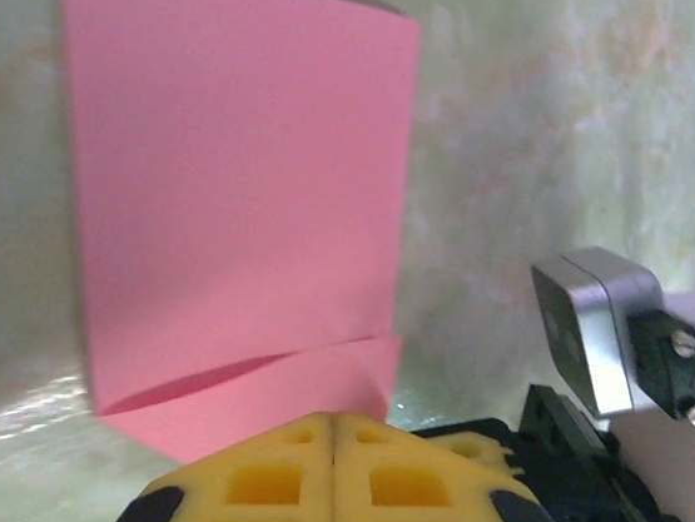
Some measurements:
Compute the depth of point (38, 147) in camera coordinates.
Answer:
3.6 in.
Range to point (212, 389)?
Answer:
5.1 in.
How far away does point (556, 232) sit from the point where this was shot?
Answer:
10.2 in.
